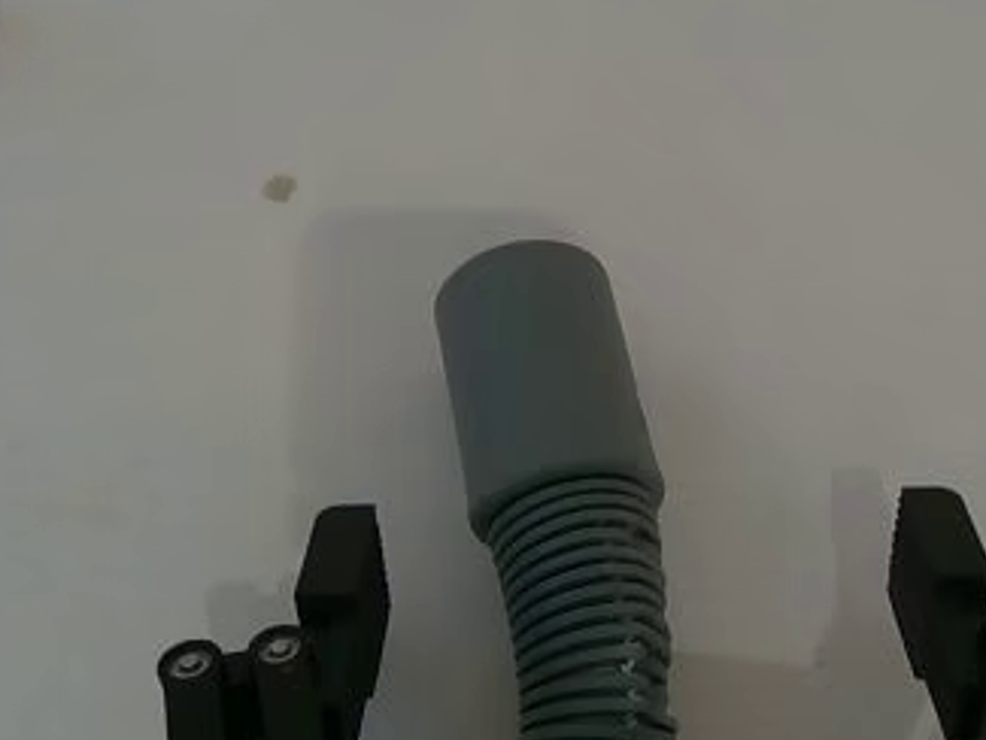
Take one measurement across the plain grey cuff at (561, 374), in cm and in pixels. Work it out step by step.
True size ≈ 2.5 cm
Edge pixels: (451, 398), (629, 361)
Size in the image = √((629 − 451)² + (398 − 361)²) = 182 px
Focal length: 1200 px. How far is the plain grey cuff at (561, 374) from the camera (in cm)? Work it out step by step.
Distance = focal length × true size / size in the image = 1200 × 2.5 / 182 = 16.5 cm
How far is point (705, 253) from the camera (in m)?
0.20
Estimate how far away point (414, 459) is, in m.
0.18
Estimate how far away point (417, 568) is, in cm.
17.6
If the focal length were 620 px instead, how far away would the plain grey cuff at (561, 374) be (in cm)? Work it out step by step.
Distance = focal length × true size / size in the image = 620 × 2.5 / 182 = 8.5 cm
